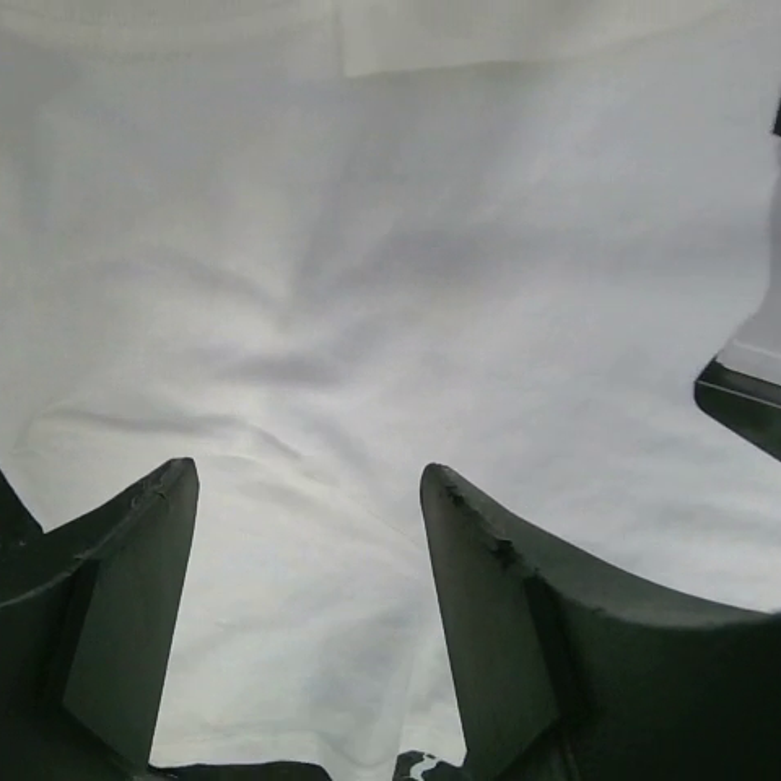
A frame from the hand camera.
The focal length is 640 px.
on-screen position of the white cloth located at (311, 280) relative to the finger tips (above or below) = above
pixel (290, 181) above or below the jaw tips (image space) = above
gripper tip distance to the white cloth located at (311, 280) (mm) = 65
